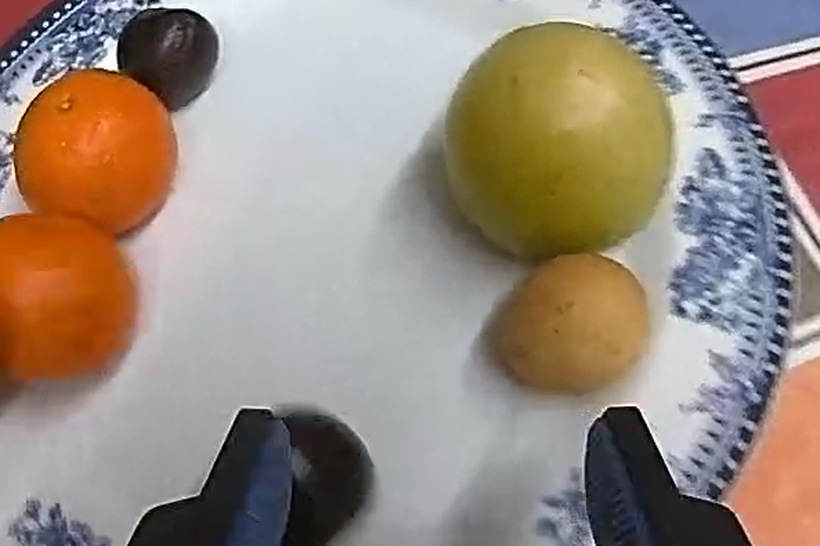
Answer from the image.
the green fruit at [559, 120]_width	1.9 inches
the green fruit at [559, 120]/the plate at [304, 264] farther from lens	the plate
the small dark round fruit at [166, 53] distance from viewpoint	8.2 inches
